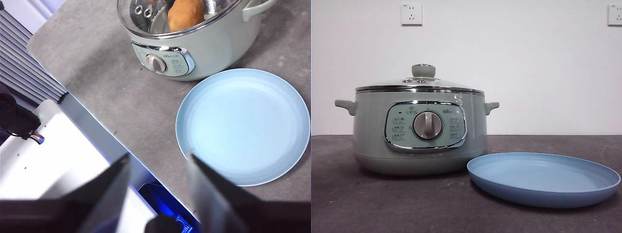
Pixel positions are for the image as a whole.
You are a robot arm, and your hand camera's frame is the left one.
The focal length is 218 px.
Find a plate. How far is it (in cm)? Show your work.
Position in the image: (243, 124)
Edge pixels: (188, 93), (302, 155)
Apparent size = √((302 − 188)² + (155 − 93)²) = 130 px
Actual size ≈ 19.8 cm
Distance from the camera = focal length × actual size / apparent size = 218 × 19.8 / 130 = 33.2 cm
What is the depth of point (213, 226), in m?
0.088
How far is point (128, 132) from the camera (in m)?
0.448
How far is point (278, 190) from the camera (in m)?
0.309
